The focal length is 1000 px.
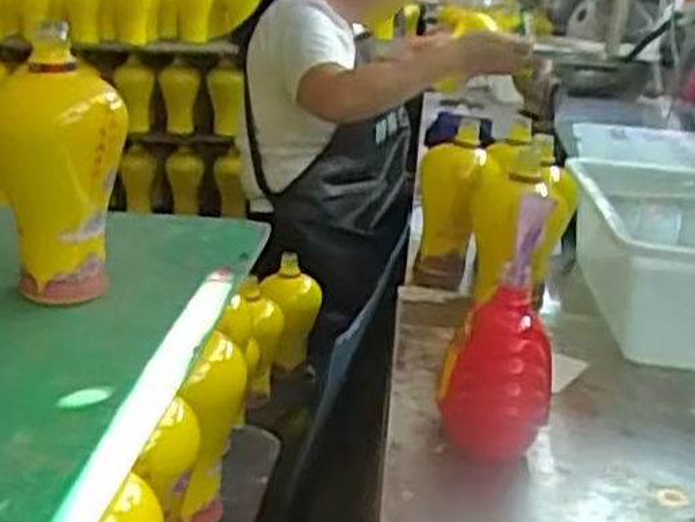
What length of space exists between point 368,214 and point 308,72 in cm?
43.4

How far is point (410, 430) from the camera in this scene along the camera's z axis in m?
0.952

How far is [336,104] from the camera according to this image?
58.94 inches

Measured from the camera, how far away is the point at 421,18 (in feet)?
8.377

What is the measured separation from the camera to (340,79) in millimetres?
1450

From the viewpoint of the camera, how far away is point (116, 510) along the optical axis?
61.5cm

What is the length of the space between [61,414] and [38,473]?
71mm

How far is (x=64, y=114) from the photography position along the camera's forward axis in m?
0.673

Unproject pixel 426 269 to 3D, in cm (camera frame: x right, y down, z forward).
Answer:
(10.7, 1.2, 136.7)

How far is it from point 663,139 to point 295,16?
823 mm

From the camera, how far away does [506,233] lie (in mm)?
1218

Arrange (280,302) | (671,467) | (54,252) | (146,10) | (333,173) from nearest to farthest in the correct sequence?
(54,252), (671,467), (280,302), (333,173), (146,10)

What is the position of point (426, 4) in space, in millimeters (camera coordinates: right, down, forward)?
(201, -655, 2587)

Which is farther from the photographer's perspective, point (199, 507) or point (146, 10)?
point (146, 10)

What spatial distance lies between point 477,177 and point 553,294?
227 millimetres

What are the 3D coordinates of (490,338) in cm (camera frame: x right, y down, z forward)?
(12.6, 6.9, 89.1)

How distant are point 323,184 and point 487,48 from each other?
46.9 centimetres

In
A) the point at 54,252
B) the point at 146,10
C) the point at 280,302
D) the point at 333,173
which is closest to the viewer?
the point at 54,252

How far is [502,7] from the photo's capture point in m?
2.394

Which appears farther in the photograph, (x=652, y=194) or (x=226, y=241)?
(x=652, y=194)

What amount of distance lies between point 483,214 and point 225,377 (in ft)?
1.749

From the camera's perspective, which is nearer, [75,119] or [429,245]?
[75,119]

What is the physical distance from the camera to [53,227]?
29.29 inches
